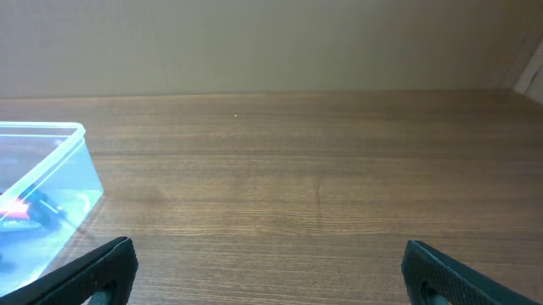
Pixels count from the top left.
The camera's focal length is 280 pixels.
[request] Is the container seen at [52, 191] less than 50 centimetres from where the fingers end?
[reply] yes
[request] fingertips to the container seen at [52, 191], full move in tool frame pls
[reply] left by 21.5 centimetres, down by 7.6 centimetres, forward by 15.4 centimetres
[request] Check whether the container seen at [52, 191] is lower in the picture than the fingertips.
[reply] no
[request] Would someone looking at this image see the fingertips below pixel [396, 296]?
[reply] no
